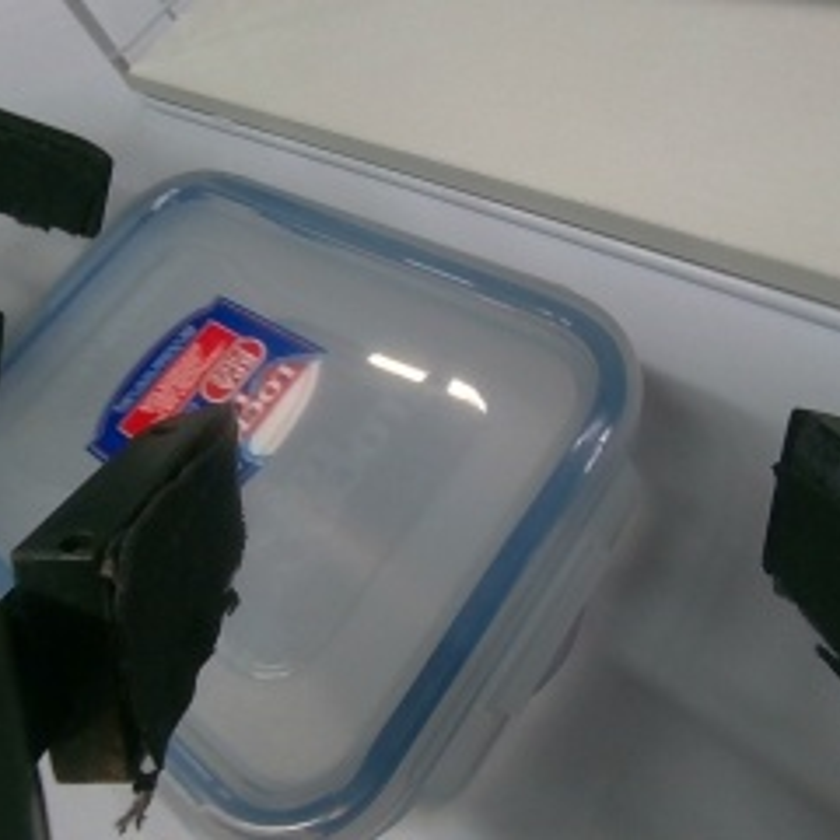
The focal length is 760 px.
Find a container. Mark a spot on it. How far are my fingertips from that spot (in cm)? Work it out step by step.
Where the fingertips would meet: pixel (489, 463), depth ≈ 11.2 cm
Container: pixel (428, 379), depth ≈ 12.0 cm
Ahead = object depth − fingertip depth = 12.0 − 11.2 = 0.8 cm
Right of the fingertips ≈ -0.9 cm
Down from the fingertips ≈ -1.3 cm
Total distance = √(ahead² + right² + down²) = √(0.8² + (-0.9)² + (-1.3)²) = 1.8 cm
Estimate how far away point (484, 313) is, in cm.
12.4
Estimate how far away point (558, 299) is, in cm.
12.1
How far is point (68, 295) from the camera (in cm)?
16.0
